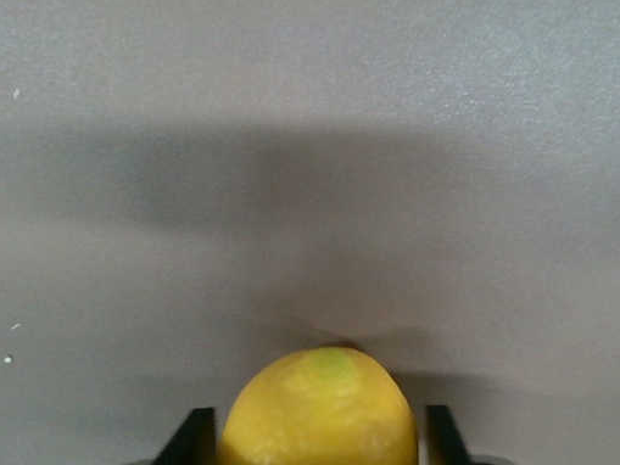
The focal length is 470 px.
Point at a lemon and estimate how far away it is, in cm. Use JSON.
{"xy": [317, 458], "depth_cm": 12.4}
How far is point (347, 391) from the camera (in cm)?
13.7
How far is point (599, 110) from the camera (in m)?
0.137
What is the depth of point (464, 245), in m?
0.151
